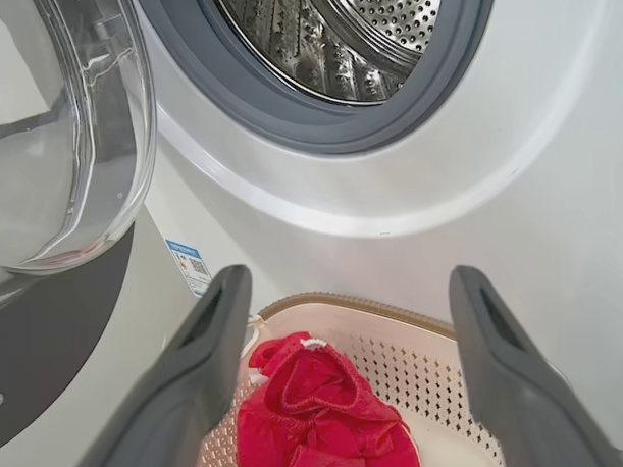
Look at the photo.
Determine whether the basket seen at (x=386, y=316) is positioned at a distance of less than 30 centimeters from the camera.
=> Nope.
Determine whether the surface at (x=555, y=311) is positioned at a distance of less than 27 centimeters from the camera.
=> Nope.
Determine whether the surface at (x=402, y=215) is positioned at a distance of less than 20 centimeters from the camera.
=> Nope.
